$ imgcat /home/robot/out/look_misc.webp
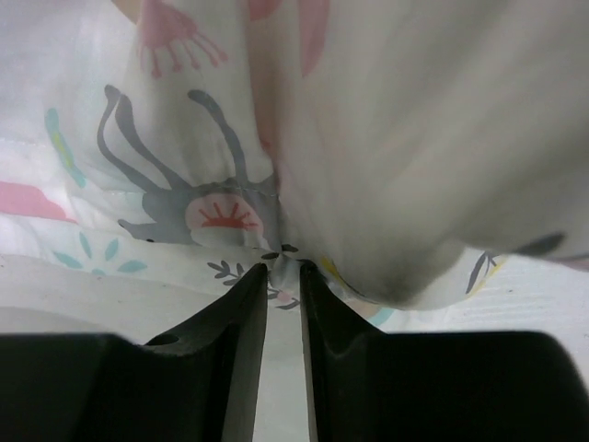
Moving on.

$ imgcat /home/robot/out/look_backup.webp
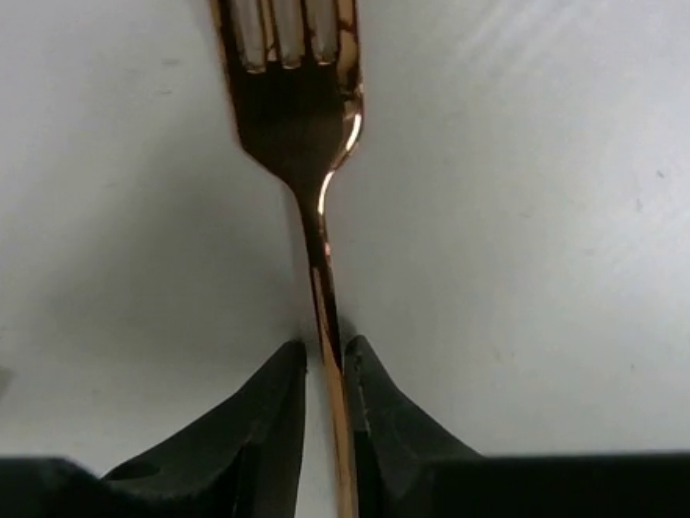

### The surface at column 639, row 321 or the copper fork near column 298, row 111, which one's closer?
the copper fork near column 298, row 111

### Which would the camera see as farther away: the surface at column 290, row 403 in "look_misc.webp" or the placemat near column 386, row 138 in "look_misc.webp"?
the surface at column 290, row 403 in "look_misc.webp"

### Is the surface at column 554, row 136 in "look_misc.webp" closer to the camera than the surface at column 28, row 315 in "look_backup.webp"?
yes

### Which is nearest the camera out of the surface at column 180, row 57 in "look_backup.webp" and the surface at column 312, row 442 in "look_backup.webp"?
the surface at column 180, row 57 in "look_backup.webp"

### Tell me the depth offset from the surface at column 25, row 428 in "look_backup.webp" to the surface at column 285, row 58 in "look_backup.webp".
approximately -0.046 meters

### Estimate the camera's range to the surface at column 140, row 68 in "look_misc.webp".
approximately 0.097 meters

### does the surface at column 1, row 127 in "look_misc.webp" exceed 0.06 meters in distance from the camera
yes

